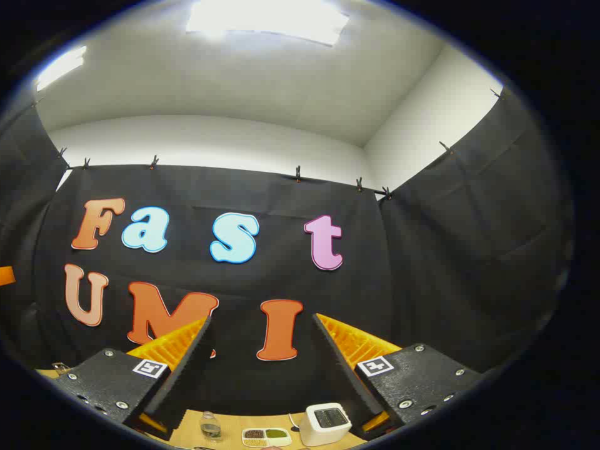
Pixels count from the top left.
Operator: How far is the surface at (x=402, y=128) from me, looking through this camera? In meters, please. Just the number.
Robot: 1.170
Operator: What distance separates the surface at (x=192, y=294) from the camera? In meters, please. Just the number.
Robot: 0.479
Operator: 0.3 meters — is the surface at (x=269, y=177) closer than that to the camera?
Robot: Nope
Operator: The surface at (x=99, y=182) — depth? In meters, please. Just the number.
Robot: 0.518
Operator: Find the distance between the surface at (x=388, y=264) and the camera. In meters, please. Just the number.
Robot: 0.742
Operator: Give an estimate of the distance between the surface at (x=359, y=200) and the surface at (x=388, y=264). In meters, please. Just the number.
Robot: 0.323
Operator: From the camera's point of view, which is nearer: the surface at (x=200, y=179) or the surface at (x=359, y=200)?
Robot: surface at (x=200, y=179)
